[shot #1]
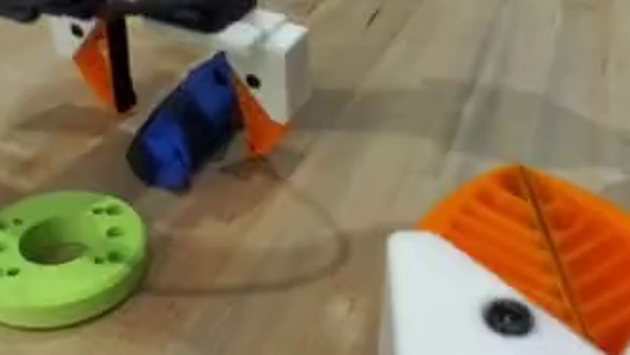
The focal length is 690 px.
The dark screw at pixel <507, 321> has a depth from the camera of 11 cm.
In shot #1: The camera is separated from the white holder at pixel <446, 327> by 11 cm.
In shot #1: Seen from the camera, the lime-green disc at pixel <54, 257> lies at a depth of 39 cm.
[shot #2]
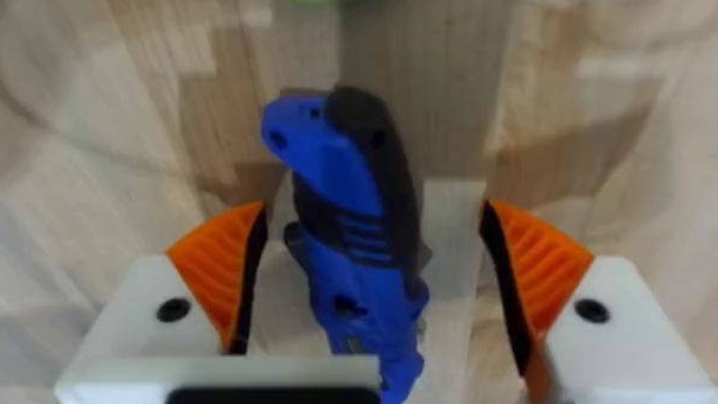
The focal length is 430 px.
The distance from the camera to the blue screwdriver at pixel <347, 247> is 18 cm.
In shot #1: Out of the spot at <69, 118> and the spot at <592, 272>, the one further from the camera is the spot at <69, 118>.
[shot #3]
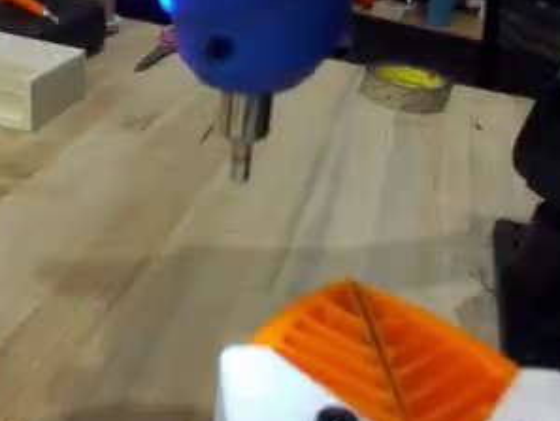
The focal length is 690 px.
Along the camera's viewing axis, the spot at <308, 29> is 13 cm out.
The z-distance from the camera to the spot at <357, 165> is 69 cm.
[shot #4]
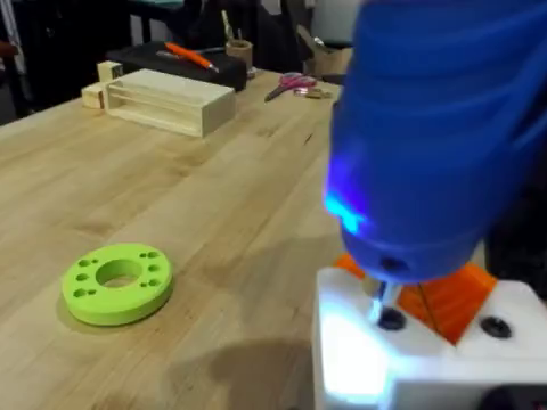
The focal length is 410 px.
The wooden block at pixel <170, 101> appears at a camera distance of 68 cm.
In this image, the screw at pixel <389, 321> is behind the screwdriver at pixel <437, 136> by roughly 4 cm.
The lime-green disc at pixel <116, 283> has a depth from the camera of 38 cm.
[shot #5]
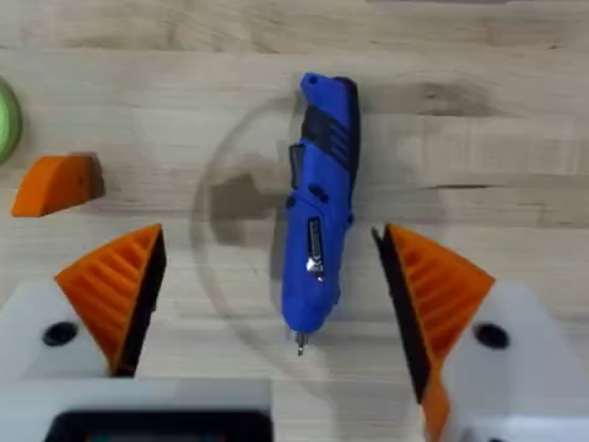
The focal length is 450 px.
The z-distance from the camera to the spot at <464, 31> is 37 cm.
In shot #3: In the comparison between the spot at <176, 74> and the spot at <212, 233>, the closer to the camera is the spot at <212, 233>.
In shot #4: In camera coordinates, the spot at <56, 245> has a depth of 43 cm.
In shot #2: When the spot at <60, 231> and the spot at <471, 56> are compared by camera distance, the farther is the spot at <60, 231>.
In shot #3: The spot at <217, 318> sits 44 cm from the camera.
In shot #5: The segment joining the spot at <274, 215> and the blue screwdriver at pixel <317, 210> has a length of 5 cm.
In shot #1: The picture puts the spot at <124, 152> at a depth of 47 cm.
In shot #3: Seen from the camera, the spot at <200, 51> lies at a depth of 13 cm.
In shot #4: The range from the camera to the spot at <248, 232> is 46 cm.
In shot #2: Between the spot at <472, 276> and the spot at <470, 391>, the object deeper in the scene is the spot at <470, 391>.
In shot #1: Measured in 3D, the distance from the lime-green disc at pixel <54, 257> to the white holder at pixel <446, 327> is 32 cm.
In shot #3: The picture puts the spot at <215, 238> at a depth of 53 cm.
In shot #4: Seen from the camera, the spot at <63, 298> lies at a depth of 37 cm.
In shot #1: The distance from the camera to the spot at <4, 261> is 36 cm.
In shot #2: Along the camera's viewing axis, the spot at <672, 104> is 16 cm out.
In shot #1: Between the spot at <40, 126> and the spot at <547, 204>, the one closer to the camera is the spot at <547, 204>.
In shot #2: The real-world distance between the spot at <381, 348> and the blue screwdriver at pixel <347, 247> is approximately 7 cm.
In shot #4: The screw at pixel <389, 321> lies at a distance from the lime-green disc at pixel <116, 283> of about 32 cm.
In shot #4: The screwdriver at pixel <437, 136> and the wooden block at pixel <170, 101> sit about 65 cm from each other.
